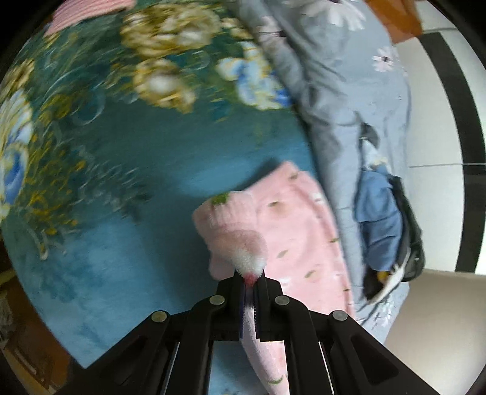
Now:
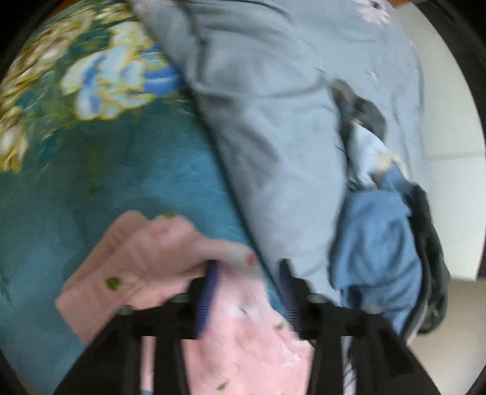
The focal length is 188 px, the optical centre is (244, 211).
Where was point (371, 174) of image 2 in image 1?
[370, 165]
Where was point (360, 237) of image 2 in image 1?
[367, 193]
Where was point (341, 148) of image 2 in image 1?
[358, 150]
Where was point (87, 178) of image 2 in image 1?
[253, 138]
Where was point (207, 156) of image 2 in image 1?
[307, 144]
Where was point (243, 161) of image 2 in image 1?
[325, 149]
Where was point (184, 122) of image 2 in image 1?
[297, 124]
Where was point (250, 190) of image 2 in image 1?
[326, 162]
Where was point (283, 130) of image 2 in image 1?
[341, 138]
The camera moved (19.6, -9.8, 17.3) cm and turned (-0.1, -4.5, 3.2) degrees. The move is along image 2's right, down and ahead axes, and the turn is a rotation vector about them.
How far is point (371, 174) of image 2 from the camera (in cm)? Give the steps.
Same point in image 1: (370, 165)
Lens distortion: too large to triangulate
Depth by eye ≈ 21.6 cm
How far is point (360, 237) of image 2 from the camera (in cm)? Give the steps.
Same point in image 1: (367, 193)
Lens distortion: too large to triangulate
Depth by eye ≈ 19.9 cm
